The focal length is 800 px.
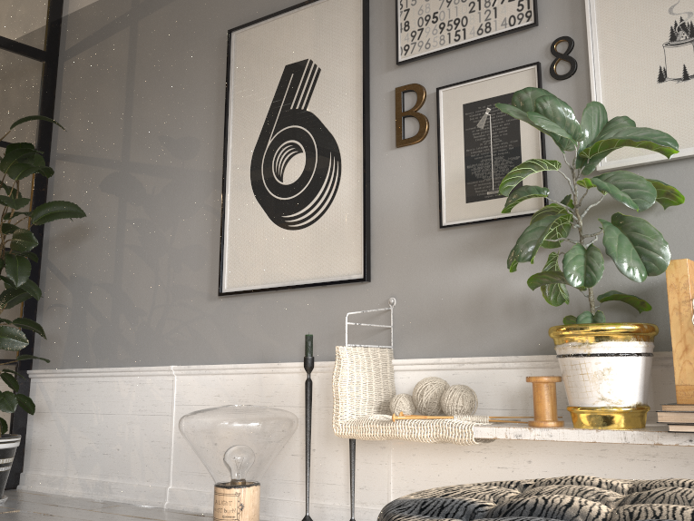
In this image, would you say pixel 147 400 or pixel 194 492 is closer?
pixel 194 492

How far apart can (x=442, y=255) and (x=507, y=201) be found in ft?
1.74

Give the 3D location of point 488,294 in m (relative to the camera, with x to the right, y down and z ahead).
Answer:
(0.48, 0.12, 2.72)

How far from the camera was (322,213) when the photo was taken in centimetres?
321

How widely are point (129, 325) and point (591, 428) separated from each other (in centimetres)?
247

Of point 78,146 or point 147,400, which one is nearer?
point 147,400

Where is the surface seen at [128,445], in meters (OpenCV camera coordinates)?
(-1.00, 0.84, 3.83)

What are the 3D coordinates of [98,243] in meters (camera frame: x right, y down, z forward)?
(-1.27, -0.09, 4.19)

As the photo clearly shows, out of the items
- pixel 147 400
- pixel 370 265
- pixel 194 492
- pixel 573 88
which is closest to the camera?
pixel 573 88

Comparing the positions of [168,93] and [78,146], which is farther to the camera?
[78,146]

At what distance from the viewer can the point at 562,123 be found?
2.10 m

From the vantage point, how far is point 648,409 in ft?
7.07

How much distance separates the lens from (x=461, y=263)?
280cm

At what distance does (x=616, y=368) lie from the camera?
212 cm

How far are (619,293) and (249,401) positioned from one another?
1.65 metres

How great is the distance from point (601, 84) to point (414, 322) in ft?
3.44

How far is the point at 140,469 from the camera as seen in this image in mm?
3754

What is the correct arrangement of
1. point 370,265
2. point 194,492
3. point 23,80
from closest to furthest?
point 370,265, point 194,492, point 23,80

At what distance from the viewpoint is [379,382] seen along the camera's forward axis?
282 cm

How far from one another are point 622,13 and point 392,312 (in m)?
1.30

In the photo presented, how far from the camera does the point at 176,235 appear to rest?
380 centimetres

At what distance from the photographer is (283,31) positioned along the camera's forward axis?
3.48 meters

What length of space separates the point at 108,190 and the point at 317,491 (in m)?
1.99
